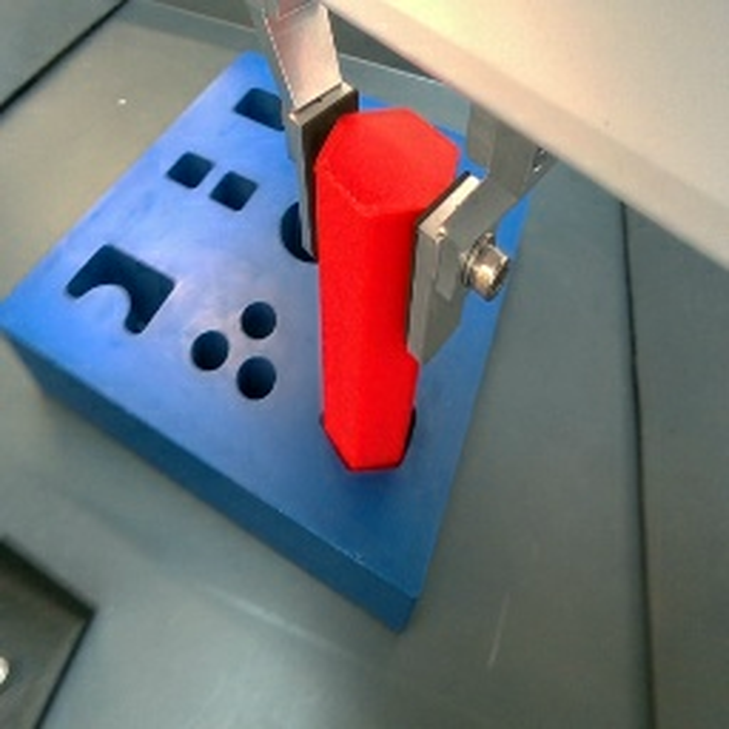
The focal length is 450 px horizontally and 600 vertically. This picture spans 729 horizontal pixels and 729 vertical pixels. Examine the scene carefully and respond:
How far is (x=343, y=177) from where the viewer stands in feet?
0.386

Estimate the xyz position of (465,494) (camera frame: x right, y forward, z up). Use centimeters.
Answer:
(6.0, 24.2, -5.3)

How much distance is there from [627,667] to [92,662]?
24.7 cm

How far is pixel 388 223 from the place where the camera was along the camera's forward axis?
11.4 cm

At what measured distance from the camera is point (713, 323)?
0.834ft

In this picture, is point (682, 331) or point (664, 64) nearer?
point (664, 64)

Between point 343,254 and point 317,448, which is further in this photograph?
point 317,448

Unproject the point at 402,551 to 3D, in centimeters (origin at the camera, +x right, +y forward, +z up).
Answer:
(1.8, 17.6, -5.6)

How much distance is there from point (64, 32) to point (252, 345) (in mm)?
380

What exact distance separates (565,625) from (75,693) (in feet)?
0.740

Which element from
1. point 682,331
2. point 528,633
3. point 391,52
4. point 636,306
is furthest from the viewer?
point 391,52

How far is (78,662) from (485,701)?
184 mm

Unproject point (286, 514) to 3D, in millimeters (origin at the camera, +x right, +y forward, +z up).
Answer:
(-29, 181, -46)

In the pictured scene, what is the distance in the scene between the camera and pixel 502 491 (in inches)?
9.60

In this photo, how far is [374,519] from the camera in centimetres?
18.0

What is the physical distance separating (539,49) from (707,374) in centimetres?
24.4

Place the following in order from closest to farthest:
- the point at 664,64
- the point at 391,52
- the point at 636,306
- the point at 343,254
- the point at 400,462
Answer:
the point at 664,64
the point at 343,254
the point at 400,462
the point at 636,306
the point at 391,52

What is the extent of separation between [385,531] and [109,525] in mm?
146

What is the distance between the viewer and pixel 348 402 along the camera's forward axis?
162 millimetres

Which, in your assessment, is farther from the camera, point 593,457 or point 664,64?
point 593,457

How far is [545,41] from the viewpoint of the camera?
2.65 inches

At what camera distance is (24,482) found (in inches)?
9.16

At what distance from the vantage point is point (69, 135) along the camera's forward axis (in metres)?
0.364
